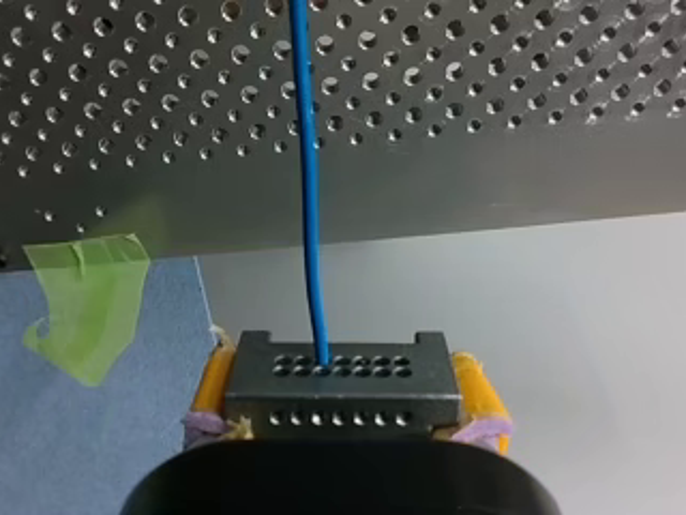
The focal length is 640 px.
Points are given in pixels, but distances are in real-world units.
Distance between the point at <166, 119> and the point at <28, 428> please
A rough figure will do. -> 32 cm
So how far is the point at <562, 215> from the point at <50, 486>? A rough figure will do. -> 46 cm
Work out which of the point at <50, 486> and the point at <571, 121> is closer to the camera. -> the point at <571, 121>
Tell me how far into the scene the point at <410, 232> sits, measured from the camera. A rough figure will do. -> 38 cm
What's the straight distance from the point at <571, 121> over to the point at <176, 331>? A rough figure will do. -> 32 cm
I want the one farther from the camera, the point at <28, 428> or the point at <562, 215>. -> the point at <28, 428>
What depth would a depth sensor at the camera report for the point at <176, 331>? A rough figure will do. -> 50 cm
